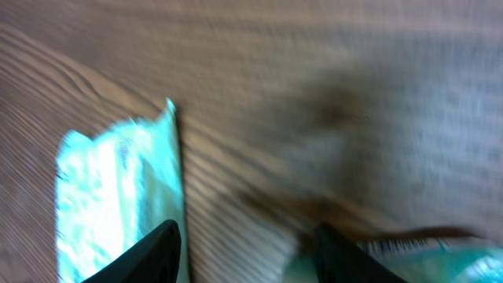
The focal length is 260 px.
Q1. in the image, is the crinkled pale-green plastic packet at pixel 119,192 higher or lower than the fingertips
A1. higher

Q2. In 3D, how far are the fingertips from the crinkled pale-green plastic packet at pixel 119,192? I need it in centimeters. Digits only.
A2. 6.5

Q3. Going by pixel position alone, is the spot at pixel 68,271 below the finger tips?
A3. yes

